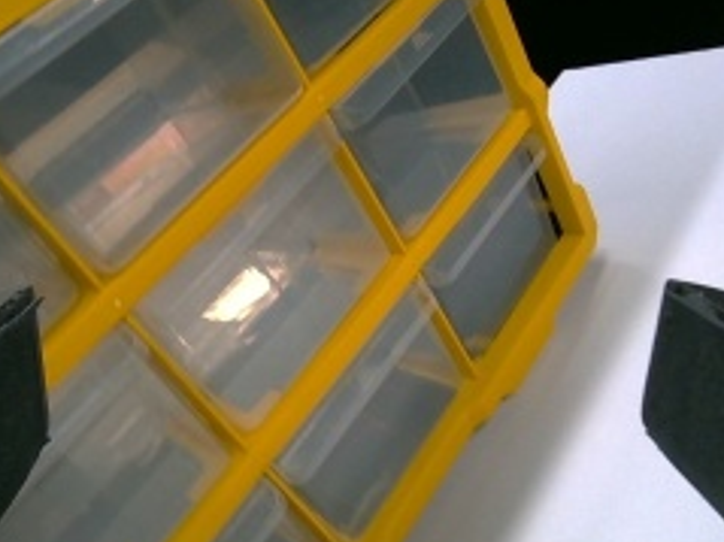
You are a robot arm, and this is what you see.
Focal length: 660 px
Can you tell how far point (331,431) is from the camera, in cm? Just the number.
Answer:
29.0
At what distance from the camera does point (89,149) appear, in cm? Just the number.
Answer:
21.1
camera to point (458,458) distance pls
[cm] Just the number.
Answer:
37.0
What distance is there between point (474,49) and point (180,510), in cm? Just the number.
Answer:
26.6
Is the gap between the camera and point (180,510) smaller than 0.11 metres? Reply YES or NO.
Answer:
NO
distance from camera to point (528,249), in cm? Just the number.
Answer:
40.9
